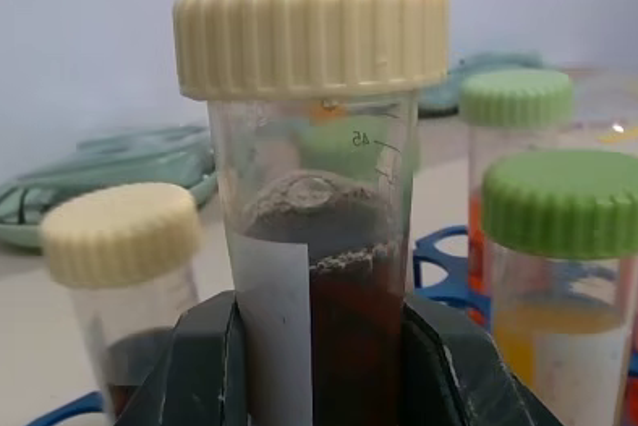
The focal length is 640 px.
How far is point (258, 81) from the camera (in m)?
0.072
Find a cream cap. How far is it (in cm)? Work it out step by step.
Location: (122, 235)
Edge pixels: (45, 255), (198, 217)
Apparent size = sqrt((198 - 45)^2 + (255 - 217)^2) = 158 px
True size: about 3.5 cm
Distance from the camera = focal length * true size / apparent size = 640 * 3.5 / 158 = 14.2 cm
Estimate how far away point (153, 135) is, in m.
0.543
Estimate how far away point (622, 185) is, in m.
0.119
